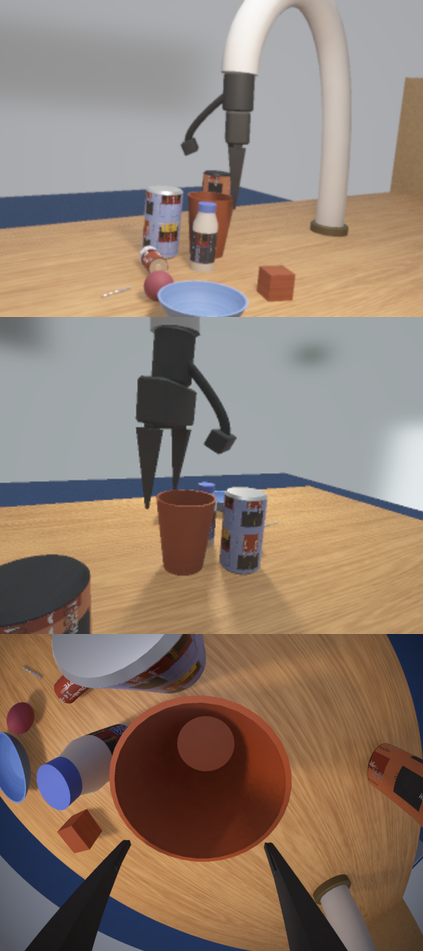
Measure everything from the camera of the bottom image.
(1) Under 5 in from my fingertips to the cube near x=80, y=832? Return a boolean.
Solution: false
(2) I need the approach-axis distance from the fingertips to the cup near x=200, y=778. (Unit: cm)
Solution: 7.9
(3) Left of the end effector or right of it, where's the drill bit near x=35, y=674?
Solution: left
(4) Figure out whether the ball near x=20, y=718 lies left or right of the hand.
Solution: left
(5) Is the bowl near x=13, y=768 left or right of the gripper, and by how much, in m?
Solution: left: 0.321
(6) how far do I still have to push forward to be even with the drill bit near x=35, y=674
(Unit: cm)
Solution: 8.7
